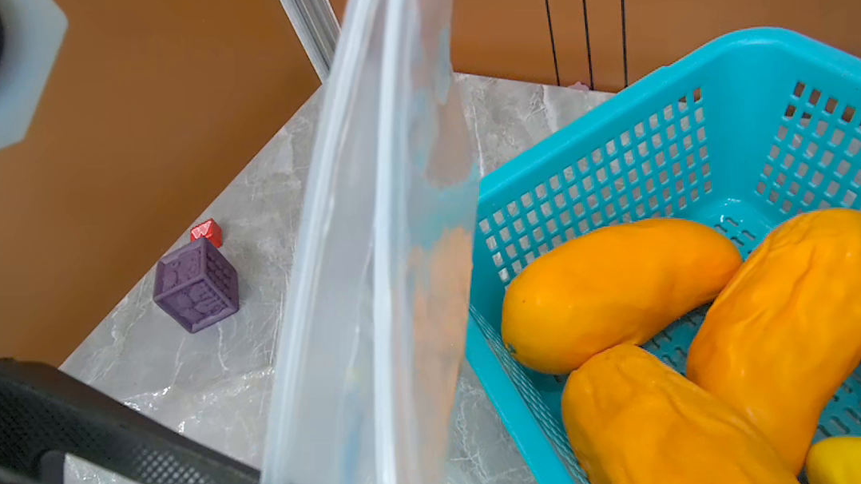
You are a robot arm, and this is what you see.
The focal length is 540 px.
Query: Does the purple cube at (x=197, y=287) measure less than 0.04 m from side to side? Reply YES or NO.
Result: NO
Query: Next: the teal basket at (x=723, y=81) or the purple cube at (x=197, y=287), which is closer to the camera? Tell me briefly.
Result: The teal basket is in front.
